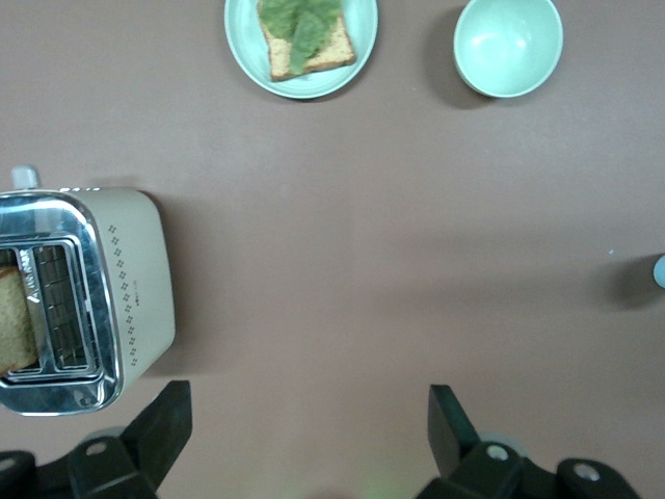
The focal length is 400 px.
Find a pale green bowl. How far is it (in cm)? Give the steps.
Pixel: (508, 47)
Edges: (453, 49), (561, 49)
Size in the image = 561 - 453 = 108 px
Real size ≈ 13.7 cm
Distance = focal length * real size / size in the image = 400 * 13.7 / 108 = 50.7 cm
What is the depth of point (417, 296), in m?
0.610
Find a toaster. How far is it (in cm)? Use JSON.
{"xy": [78, 296], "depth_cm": 42.5}
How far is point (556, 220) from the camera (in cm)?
59.1
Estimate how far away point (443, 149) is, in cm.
57.3
